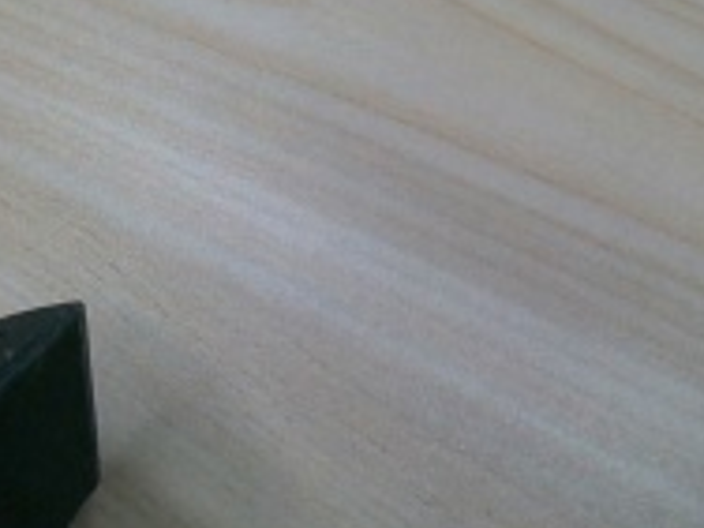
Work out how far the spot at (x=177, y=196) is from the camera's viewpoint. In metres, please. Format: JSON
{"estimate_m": 0.12}

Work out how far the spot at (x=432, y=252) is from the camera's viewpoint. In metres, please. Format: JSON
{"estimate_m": 0.11}

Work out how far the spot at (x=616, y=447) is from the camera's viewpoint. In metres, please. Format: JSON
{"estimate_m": 0.10}

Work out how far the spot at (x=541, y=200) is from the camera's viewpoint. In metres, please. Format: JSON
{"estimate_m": 0.12}

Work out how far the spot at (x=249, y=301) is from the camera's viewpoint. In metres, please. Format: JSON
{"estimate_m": 0.11}

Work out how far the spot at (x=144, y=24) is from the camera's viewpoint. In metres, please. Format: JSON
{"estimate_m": 0.14}

